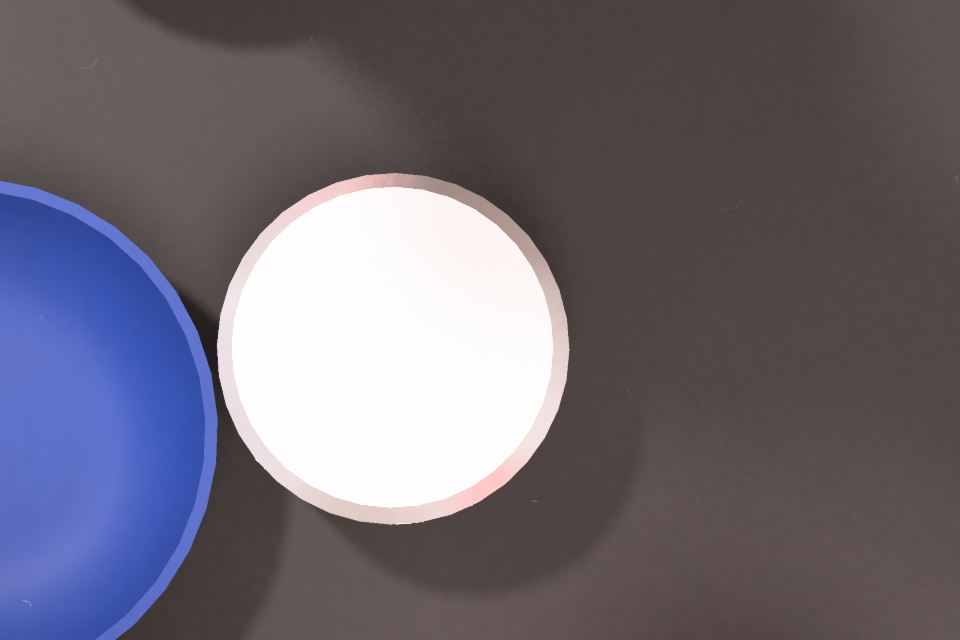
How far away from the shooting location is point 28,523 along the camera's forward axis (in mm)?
564

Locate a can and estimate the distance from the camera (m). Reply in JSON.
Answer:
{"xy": [393, 349], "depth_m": 0.537}

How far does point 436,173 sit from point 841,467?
0.418 feet

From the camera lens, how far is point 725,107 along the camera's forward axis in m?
0.577

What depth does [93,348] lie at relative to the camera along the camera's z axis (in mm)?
567

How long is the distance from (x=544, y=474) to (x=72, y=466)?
0.119 metres

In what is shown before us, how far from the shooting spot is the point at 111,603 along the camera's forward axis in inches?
21.58

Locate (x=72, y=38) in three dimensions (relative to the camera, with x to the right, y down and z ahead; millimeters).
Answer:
(-105, -73, 579)

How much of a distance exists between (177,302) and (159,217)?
0.120 ft

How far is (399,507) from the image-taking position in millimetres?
533

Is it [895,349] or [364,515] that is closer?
[364,515]

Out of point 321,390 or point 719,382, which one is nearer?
point 321,390

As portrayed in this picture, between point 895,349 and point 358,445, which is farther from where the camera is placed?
point 895,349

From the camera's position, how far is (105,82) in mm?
578

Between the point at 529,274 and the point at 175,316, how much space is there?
8.7 centimetres

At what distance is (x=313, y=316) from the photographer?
53.7 centimetres

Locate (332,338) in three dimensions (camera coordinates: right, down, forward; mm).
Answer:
(-35, 4, 537)

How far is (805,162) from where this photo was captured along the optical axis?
0.576 m
